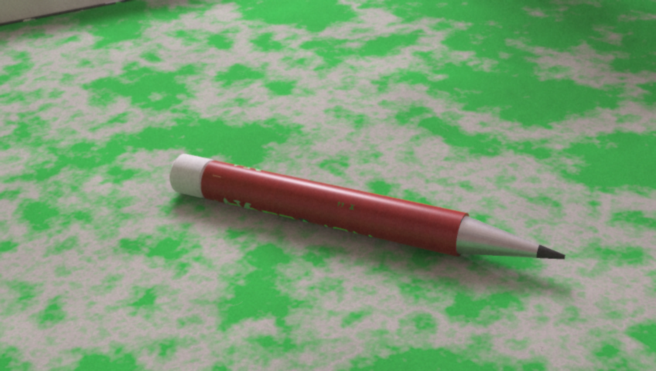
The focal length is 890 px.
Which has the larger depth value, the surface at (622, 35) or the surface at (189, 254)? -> surface at (622, 35)
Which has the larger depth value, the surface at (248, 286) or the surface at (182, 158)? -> surface at (182, 158)
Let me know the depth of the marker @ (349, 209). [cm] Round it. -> 28
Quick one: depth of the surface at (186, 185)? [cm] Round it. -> 30
